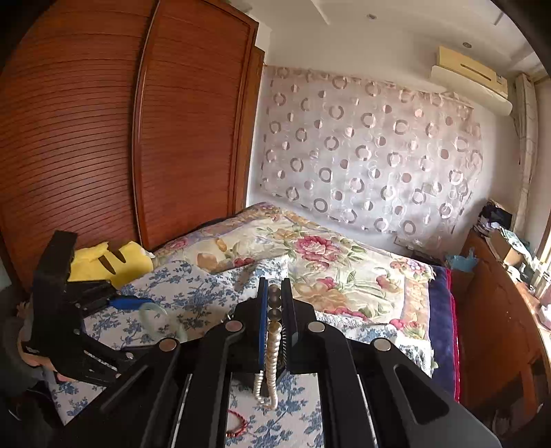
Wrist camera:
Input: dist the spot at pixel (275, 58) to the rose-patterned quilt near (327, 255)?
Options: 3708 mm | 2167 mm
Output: 2167 mm
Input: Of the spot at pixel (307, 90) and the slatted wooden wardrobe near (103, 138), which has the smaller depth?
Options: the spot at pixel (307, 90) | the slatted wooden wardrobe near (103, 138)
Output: the slatted wooden wardrobe near (103, 138)
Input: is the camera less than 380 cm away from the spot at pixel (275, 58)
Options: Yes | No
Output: Yes
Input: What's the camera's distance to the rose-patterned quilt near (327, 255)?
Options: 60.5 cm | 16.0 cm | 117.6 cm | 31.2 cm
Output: 117.6 cm
